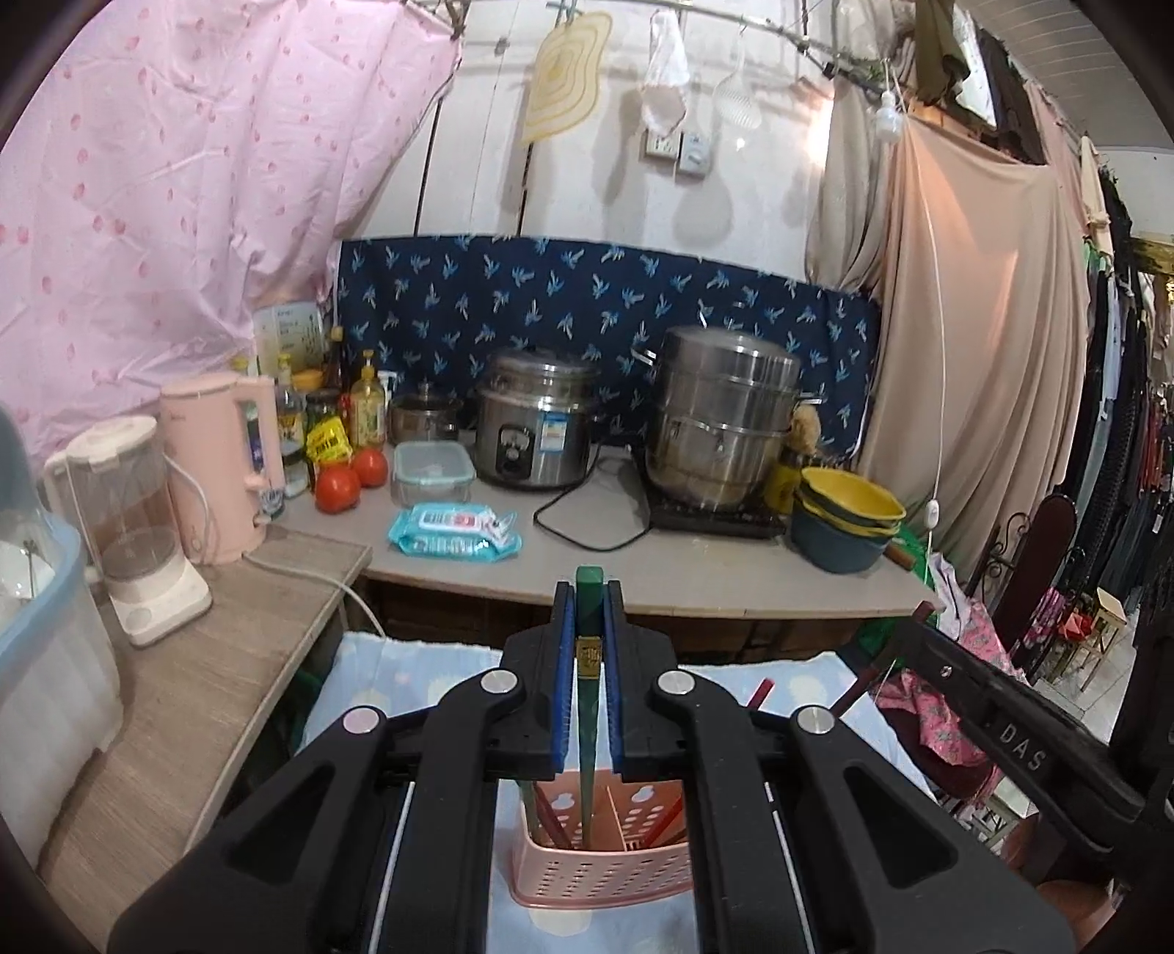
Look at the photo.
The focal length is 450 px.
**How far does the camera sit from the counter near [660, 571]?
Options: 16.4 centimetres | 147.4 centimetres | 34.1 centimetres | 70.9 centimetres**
70.9 centimetres

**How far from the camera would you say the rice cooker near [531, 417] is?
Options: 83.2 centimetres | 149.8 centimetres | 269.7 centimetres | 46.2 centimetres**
83.2 centimetres

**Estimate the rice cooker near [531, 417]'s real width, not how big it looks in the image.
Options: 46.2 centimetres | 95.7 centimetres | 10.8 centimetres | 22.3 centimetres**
22.3 centimetres

